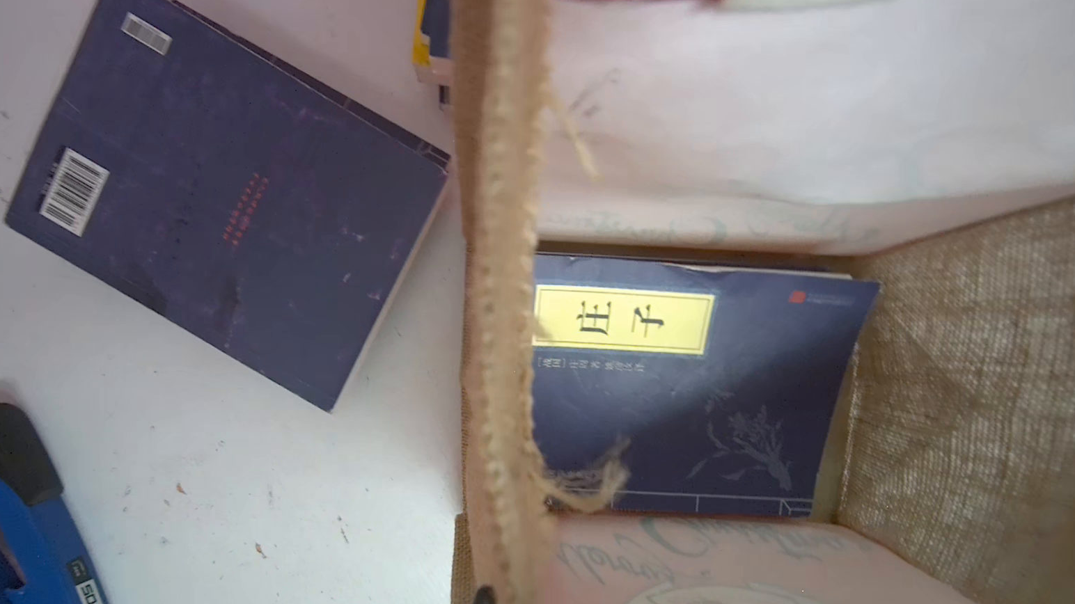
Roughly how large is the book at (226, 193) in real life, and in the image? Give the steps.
True size ≈ 19.5 cm
Edge pixels: (55, 98), (395, 286)
Size in pixels = √((395 - 55)² + (286 - 98)²) = 389 px
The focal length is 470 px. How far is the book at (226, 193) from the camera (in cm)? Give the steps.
Distance = focal length × true size / size in pixels = 470 × 19.5 / 389 = 23.6 cm
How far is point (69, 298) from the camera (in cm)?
29.7
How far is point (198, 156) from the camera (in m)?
0.246
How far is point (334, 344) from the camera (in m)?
0.260
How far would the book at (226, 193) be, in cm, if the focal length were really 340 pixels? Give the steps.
Distance = focal length × true size / size in pixels = 340 × 19.5 / 389 = 17.0 cm
